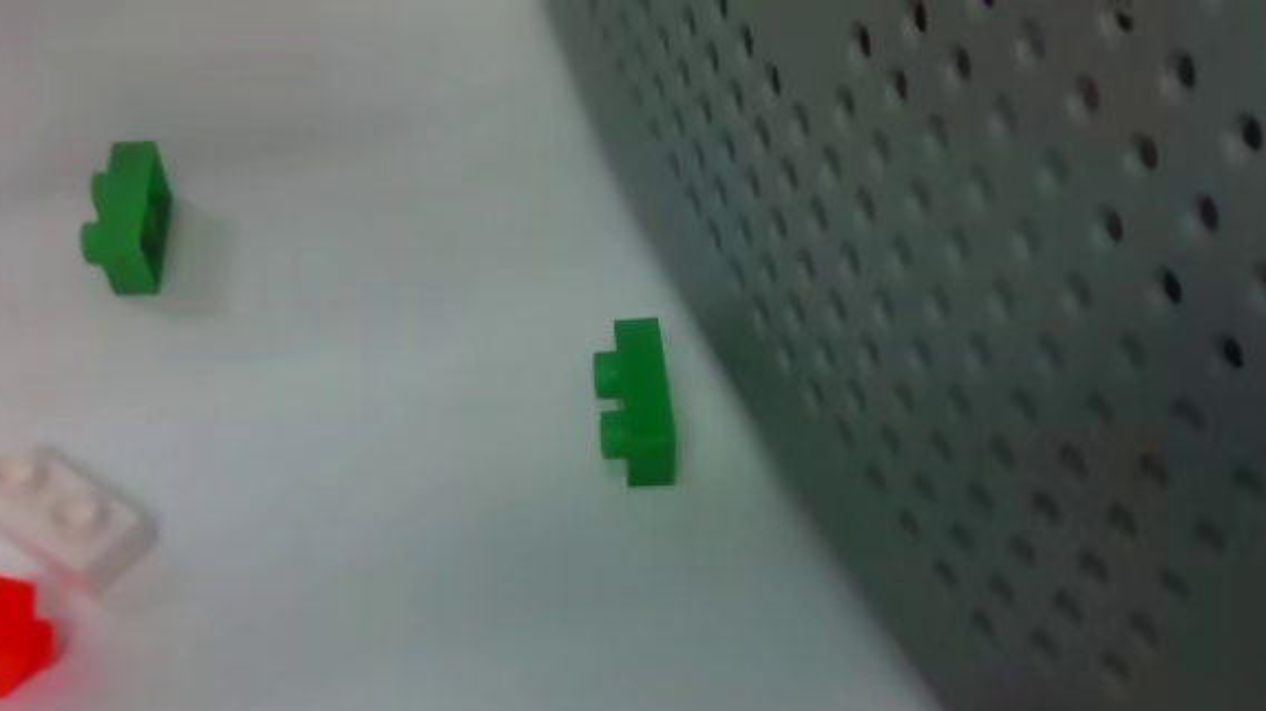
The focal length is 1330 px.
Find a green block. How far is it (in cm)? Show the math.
Pixel: (630, 374)
Opposite edges: (625, 320), (643, 485)
Size in pixels = √((643 − 625)² + (485 − 320)²) = 166 px
Actual size ≈ 3.4 cm
Distance = focal length × actual size ÷ size in pixels = 1330 × 3.4 ÷ 166 = 27.2 cm
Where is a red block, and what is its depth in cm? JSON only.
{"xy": [1, 641], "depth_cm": 22.7}
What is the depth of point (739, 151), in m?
0.223
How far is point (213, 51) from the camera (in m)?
0.332
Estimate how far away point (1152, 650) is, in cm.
16.3
